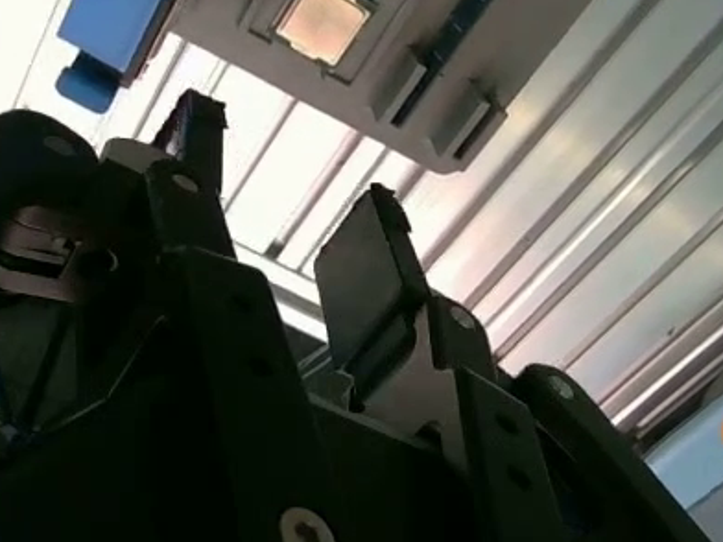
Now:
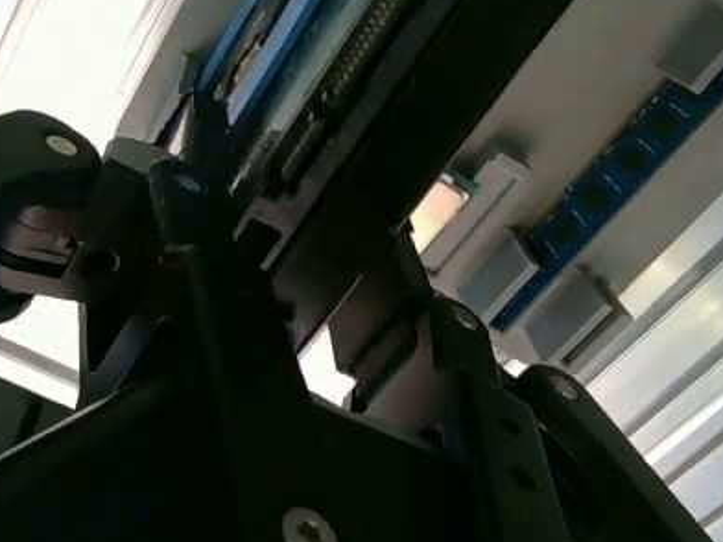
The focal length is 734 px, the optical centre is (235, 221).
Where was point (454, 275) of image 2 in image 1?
[366, 92]
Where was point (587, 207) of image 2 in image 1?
[463, 18]
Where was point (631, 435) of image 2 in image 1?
[535, 242]
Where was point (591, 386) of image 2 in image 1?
[496, 195]
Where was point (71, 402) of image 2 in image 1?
hidden
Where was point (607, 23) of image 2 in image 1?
out of view
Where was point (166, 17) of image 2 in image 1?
out of view
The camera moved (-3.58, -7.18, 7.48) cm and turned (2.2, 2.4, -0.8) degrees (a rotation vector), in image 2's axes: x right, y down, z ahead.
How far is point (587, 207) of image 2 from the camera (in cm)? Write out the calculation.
In image 1: (463, 18)
Lens distortion: small
Without the rotation = (463, 18) rotated by (-2.2, -2.4, 0.8) degrees = (430, 53)
Parallax in x = 430 - 587 = -157 px
Pixels from centre = 430 - 235 = 195 px
Depth = (focal length * move right - pixels from centre * move ahead) / parallax = (734 * (-3.58) - 195 * 7.48) / (-157) = (-2627.72 - 1458.6) / (-157) = -4086.32 / (-157) = 26.0 cm
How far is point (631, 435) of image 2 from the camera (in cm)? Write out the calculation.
In image 1: (535, 242)
Lens distortion: small
Without the rotation = (535, 242) rotated by (-2.2, -2.4, 0.8) degrees = (500, 274)
Parallax in y = 274 - 435 = -161 px
Pixels from centre = 274 - 221 = 53 px
Depth = (focal length * move down - pixels from centre * move ahead) / parallax = (734 * (-7.18) - 53 * 7.48) / (-161) = (-5270.12 - 396.44) / (-161) = -5666.56 / (-161) = 35.2 cm
